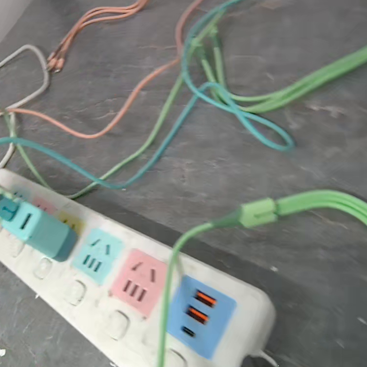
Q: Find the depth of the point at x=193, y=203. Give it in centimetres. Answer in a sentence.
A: Its depth is about 27.4 centimeters.
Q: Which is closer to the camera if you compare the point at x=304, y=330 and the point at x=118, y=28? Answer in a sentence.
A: The point at x=304, y=330 is the nearer one.
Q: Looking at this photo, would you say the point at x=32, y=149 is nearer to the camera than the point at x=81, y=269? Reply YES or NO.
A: NO
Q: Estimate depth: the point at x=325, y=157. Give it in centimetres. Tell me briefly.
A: 26.1 centimeters or so.
